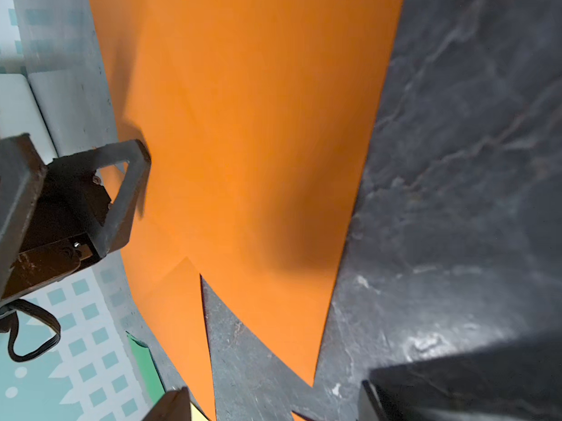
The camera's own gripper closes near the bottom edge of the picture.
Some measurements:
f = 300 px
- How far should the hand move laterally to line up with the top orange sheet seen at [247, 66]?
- left by 0.3 in
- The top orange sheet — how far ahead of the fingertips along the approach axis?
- 1.6 in
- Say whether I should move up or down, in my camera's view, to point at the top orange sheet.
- up
